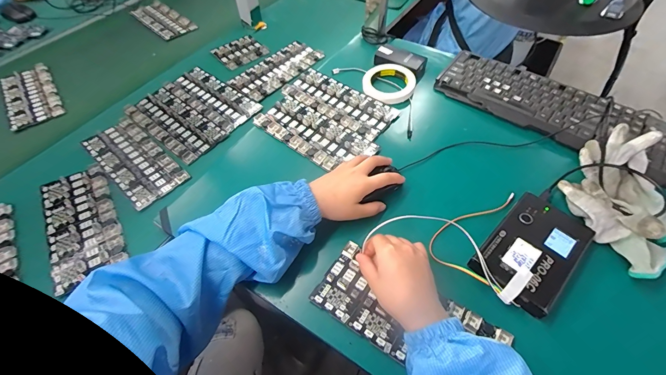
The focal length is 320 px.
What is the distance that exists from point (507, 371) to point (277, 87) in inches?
25.17

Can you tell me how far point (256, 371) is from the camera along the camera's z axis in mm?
638

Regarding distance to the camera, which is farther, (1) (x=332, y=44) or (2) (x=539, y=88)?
(1) (x=332, y=44)

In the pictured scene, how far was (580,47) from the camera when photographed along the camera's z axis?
6.638 ft

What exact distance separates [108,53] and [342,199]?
32.09 inches

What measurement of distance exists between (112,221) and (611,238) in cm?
74.0

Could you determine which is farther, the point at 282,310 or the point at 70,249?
the point at 70,249

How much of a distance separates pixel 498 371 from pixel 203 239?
13.56 inches

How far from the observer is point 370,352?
0.37 metres

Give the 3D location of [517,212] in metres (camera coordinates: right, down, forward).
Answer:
(0.263, 0.035, 0.454)

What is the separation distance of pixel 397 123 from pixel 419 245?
27.1 centimetres

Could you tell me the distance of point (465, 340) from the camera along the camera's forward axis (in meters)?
0.30

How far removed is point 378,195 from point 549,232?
0.779 ft

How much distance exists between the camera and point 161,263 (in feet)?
1.29

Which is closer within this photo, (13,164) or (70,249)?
(70,249)

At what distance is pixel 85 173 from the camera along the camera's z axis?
0.57 meters

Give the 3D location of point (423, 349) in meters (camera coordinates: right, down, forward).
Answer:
(0.088, 0.157, 0.311)

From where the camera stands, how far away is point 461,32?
1025mm

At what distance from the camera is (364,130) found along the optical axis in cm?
58.6

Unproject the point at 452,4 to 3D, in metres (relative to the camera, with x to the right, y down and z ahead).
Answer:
(0.378, -0.576, 1.010)

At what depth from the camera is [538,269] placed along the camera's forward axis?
40.2 centimetres

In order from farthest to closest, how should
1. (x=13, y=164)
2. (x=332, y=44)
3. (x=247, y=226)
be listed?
(x=332, y=44) > (x=13, y=164) > (x=247, y=226)

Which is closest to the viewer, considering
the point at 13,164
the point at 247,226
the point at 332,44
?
the point at 247,226
